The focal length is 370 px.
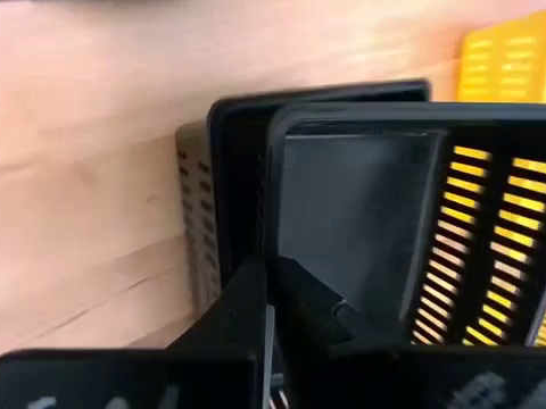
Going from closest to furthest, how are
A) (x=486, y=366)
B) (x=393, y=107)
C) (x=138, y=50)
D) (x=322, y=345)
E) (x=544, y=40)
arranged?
(x=486, y=366)
(x=322, y=345)
(x=393, y=107)
(x=138, y=50)
(x=544, y=40)

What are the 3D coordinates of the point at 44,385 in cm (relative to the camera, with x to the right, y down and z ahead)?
(-2.2, 1.7, 3.3)

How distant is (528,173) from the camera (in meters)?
0.158

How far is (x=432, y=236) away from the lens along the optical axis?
0.644 feet

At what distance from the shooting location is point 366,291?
7.72 inches

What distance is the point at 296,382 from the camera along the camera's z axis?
77mm

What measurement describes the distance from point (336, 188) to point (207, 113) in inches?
2.66

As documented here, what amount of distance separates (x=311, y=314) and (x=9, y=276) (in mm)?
123

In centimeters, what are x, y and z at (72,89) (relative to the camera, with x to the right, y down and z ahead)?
(-7.3, -4.2, 12.6)

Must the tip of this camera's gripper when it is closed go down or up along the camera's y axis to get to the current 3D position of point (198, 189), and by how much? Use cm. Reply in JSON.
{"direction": "up", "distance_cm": 2.6}

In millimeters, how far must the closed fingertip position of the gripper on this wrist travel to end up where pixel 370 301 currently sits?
108

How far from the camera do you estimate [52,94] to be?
12.3cm

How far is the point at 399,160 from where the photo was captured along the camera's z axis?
181mm

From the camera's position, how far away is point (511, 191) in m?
0.163

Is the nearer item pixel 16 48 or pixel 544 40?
pixel 16 48

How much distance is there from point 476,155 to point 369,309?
0.301 feet

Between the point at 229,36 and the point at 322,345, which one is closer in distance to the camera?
the point at 322,345

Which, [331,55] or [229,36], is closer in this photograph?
[229,36]

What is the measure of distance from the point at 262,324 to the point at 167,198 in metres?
0.108

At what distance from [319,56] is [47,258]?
0.157 meters

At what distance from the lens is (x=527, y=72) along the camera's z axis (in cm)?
21.9

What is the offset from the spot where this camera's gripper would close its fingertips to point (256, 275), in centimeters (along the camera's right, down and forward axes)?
(-0.3, -0.2, -2.0)

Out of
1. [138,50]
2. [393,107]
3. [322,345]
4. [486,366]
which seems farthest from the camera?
[138,50]

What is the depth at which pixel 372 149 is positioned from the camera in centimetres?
17.5

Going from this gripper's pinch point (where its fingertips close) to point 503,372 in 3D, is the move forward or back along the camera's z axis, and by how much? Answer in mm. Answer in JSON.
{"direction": "back", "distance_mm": 72}

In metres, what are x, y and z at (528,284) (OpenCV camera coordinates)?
(0.104, 0.033, 0.161)

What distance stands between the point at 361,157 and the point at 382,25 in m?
0.086
